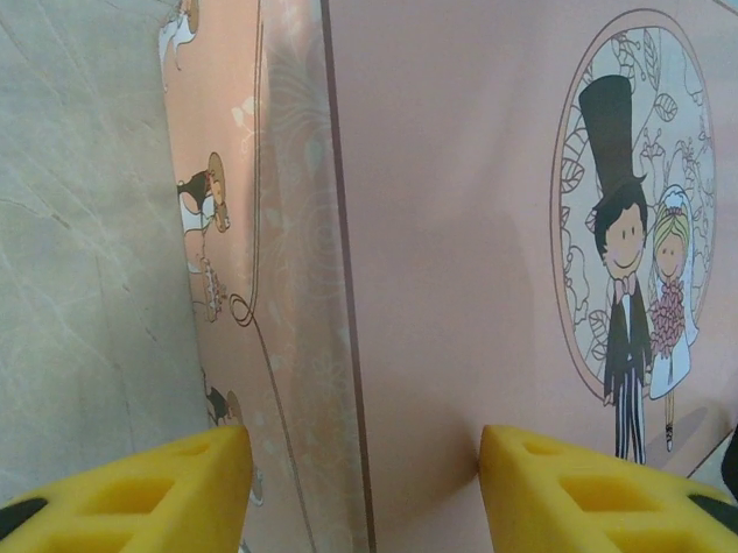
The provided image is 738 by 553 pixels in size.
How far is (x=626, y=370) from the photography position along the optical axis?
5.54 inches

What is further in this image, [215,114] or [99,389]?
[99,389]

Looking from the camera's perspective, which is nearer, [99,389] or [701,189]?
[99,389]

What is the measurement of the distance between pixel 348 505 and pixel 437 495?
21mm

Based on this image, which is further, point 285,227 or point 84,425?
point 84,425

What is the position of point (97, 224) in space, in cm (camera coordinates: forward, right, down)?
(12.6, -7.6, -1.5)

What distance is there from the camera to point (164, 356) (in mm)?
139

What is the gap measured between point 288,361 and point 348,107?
1.92 inches

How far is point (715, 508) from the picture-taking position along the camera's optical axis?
0.061 metres

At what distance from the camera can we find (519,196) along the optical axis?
0.340ft

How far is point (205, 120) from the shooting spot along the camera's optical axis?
10.8 centimetres

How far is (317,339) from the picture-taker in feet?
0.266

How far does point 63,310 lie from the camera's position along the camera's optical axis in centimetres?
12.2

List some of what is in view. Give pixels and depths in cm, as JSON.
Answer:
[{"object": "pink box", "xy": [462, 229], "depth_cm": 9.3}]

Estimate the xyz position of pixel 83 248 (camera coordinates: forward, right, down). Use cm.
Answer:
(12.4, -7.9, -0.8)

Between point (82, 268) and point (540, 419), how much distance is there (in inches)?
5.04

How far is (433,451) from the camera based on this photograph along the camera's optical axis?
91 millimetres

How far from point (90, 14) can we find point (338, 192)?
10.2 cm
